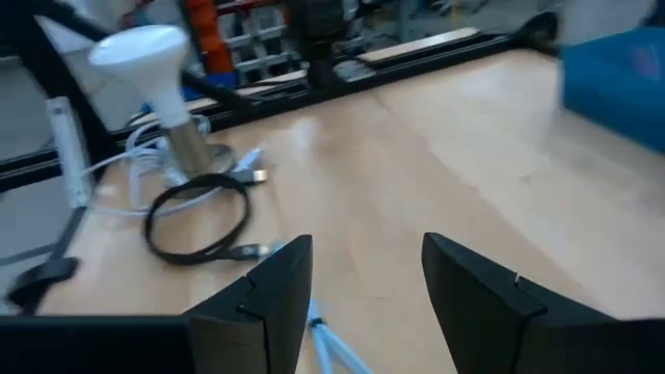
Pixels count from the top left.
Is the black coil located at column 197, row 217 less than 0.6 meters from the gripper's fingertips?
A) Yes
B) No
Answer:
A
